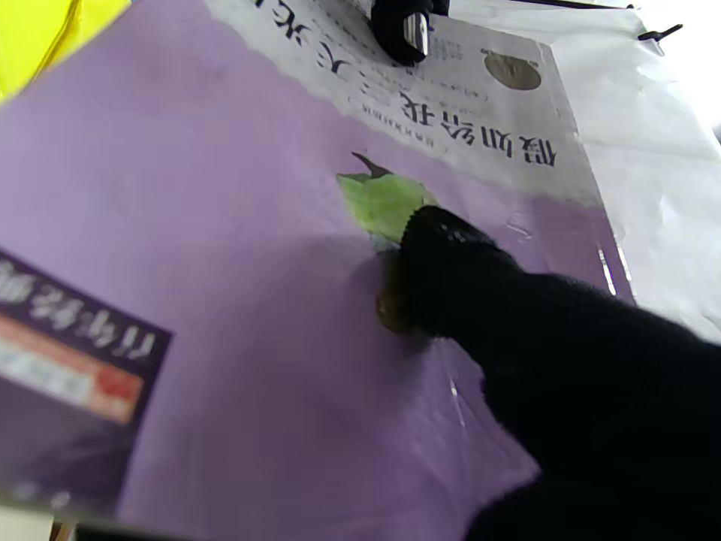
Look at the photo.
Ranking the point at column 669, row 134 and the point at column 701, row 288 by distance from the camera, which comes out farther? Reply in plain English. The point at column 669, row 134 is the farther one.
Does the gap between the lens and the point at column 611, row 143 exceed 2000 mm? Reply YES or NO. NO
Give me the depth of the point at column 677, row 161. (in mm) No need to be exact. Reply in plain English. That's 712 mm.
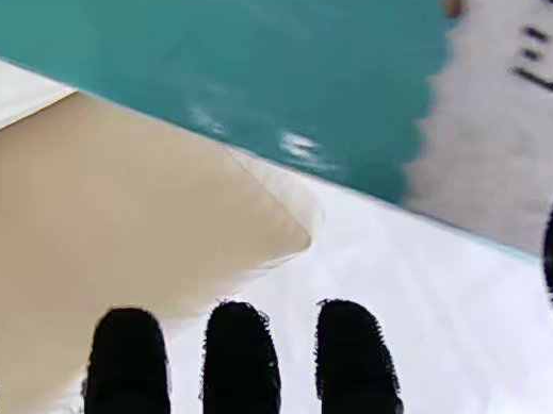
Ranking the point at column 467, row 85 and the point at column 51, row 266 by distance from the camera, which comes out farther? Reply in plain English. The point at column 51, row 266 is the farther one.
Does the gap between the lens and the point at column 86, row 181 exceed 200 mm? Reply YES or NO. YES
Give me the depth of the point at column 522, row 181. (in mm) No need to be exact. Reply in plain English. That's 133 mm.
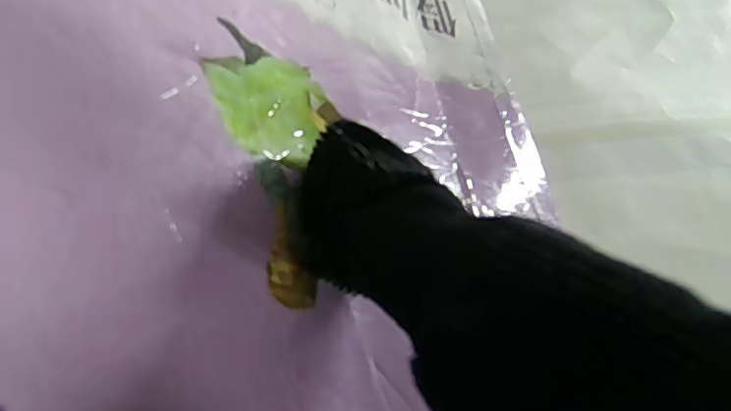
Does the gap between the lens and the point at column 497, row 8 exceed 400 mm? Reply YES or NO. YES
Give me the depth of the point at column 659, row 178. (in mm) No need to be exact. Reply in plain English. That's 585 mm.
